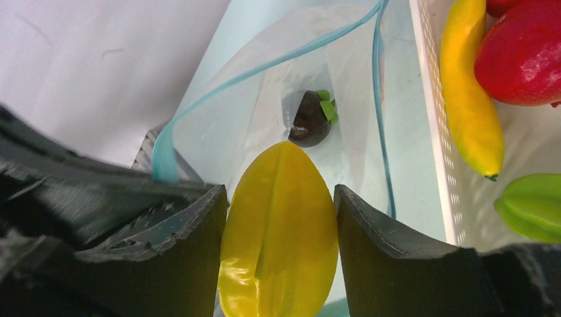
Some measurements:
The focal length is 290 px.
the surface at (51, 201) → the surface at (258, 196) length:
4in
the surface at (399, 29) → the surface at (247, 201) length:
11in
the surface at (374, 228) → the surface at (180, 20) length:
20in
the surface at (51, 201) distance to camera:
5in
depth of the surface at (374, 228):
4in
the surface at (399, 29) minus the surface at (247, 201) depth:
7in
